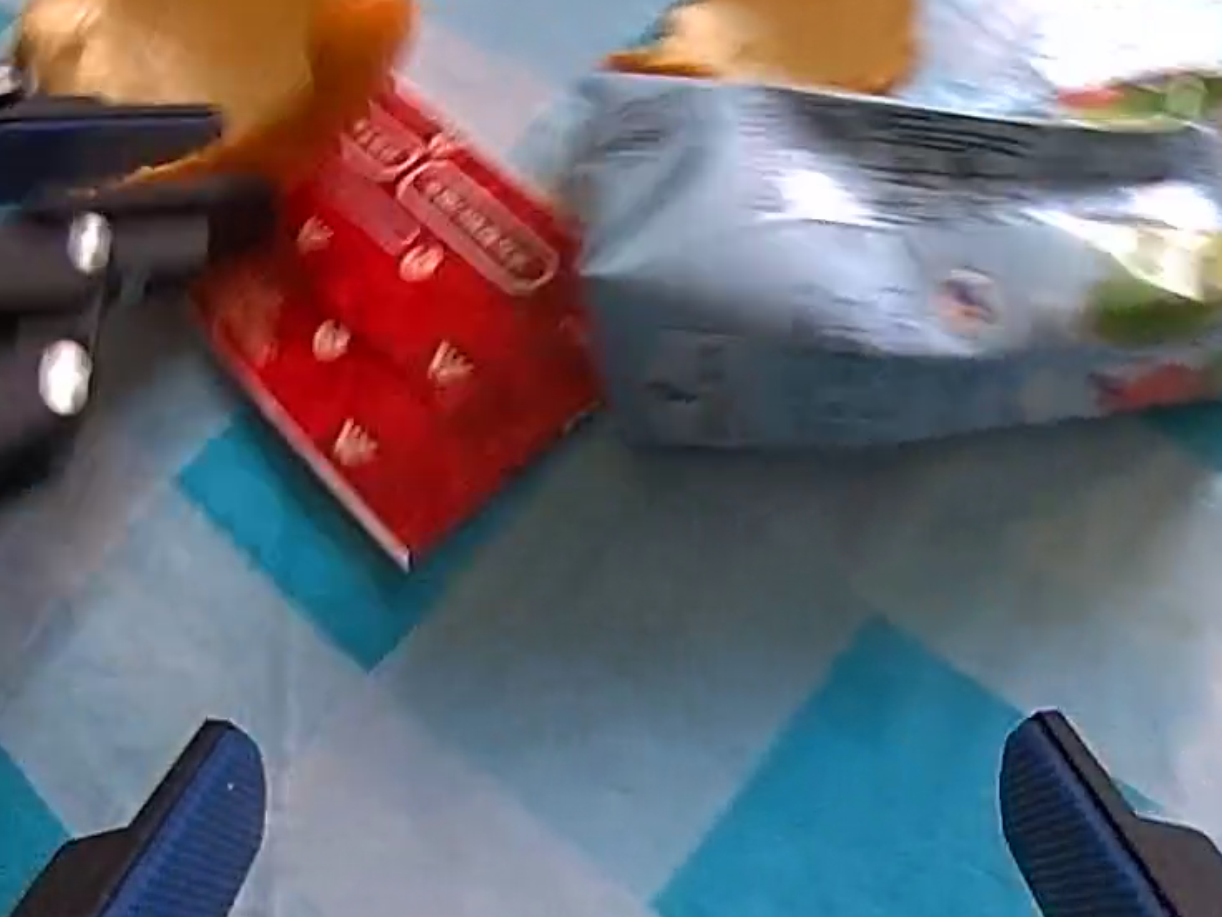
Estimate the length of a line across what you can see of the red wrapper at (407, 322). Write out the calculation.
Real size ≈ 6.2 cm
Endpoints: (282, 434), (541, 203)
Size in pixels = sqrt((541 - 282)^2 + (434 - 203)^2) = 347 px
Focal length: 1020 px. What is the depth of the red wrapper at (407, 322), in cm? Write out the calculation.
Distance from the camera = focal length * real size / size in pixels = 1020 * 6.2 / 347 = 18.2 cm
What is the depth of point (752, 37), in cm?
19.7
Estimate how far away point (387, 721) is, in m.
0.14
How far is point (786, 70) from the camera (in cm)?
19.2
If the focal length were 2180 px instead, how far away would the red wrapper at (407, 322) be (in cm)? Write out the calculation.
Distance from the camera = focal length * real size / size in pixels = 2180 * 6.2 / 347 = 39.0 cm
